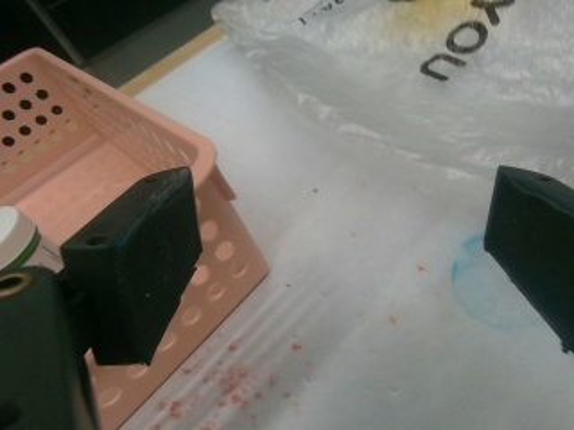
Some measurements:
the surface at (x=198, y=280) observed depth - 17 centimetres
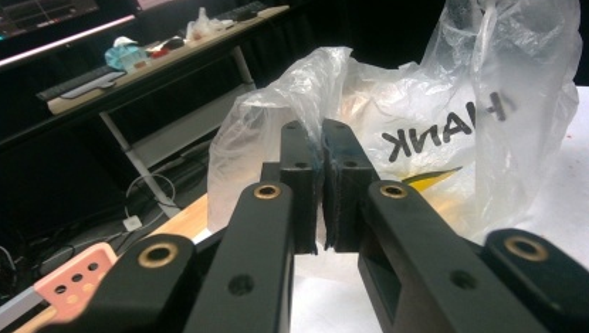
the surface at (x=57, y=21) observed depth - 120 centimetres
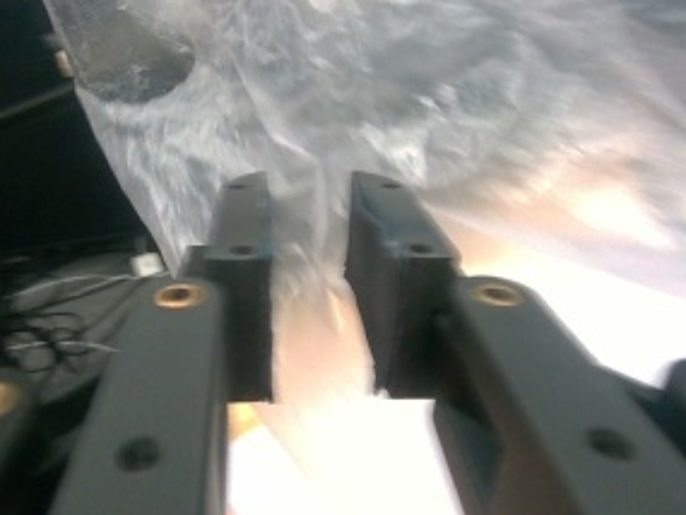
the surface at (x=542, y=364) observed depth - 7 centimetres
